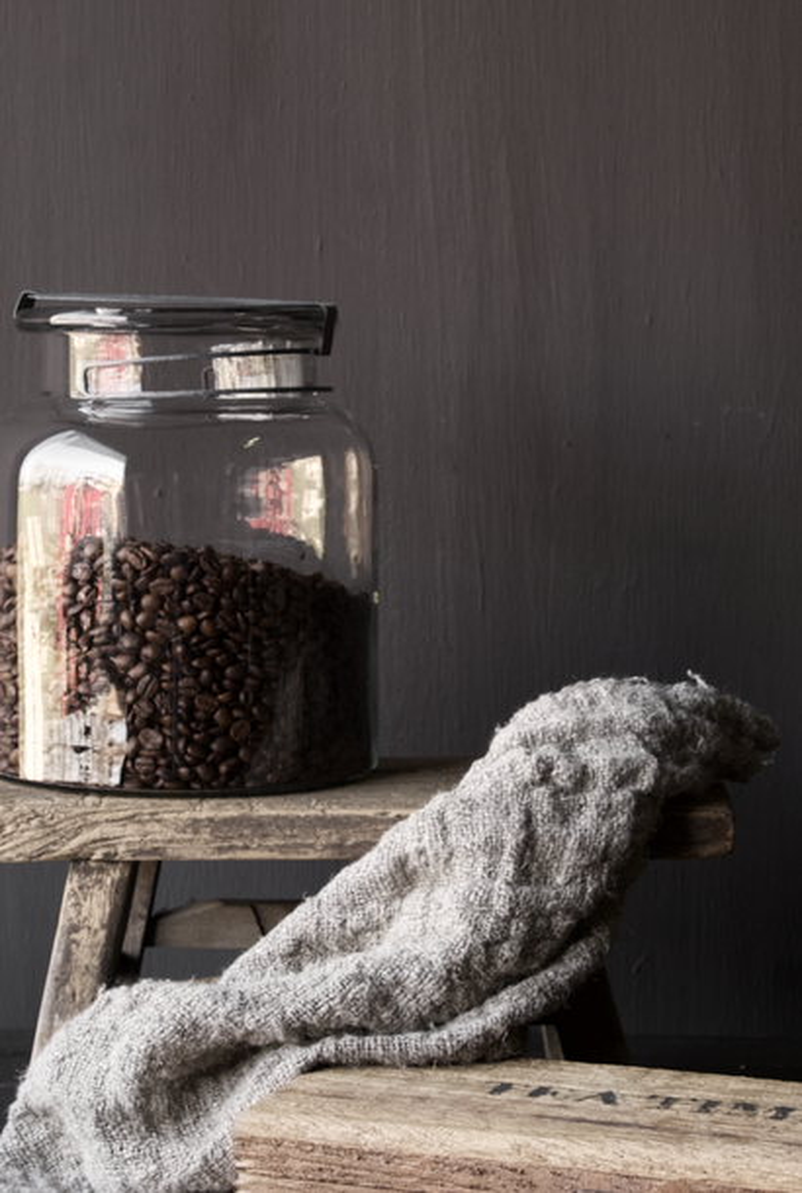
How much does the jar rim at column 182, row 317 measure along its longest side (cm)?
14.0 cm

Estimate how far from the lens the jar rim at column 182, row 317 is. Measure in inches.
36.5 in

